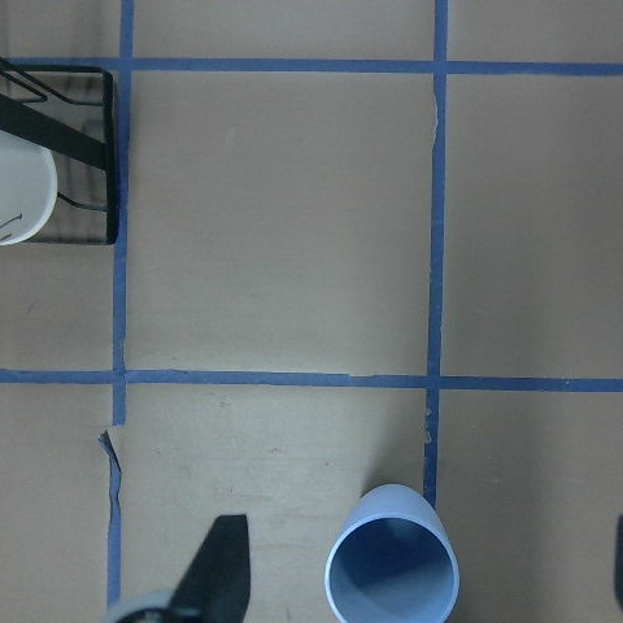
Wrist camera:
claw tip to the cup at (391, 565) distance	12.2 inches
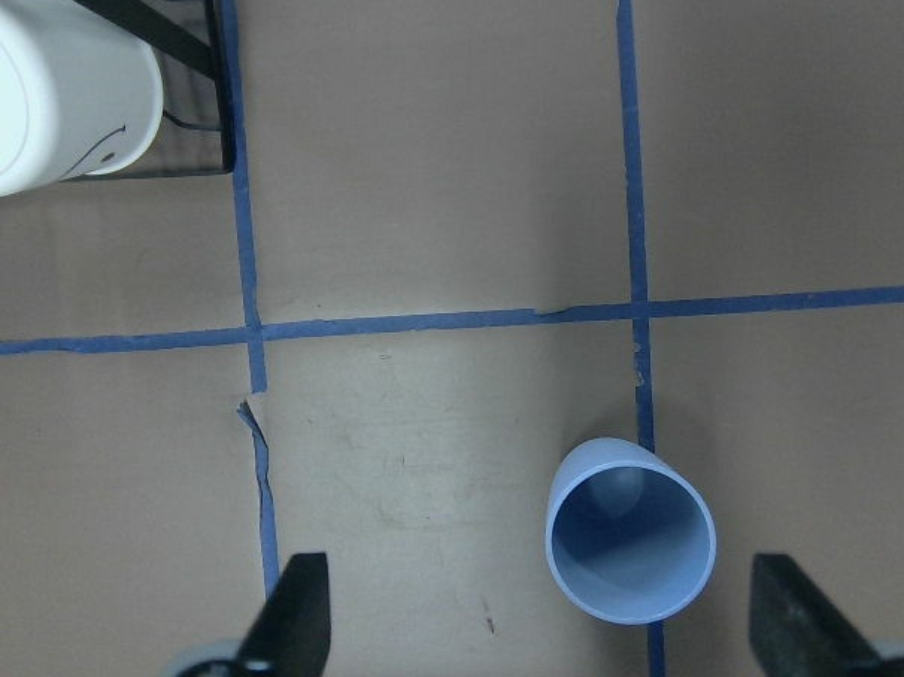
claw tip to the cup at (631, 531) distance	10.7 inches
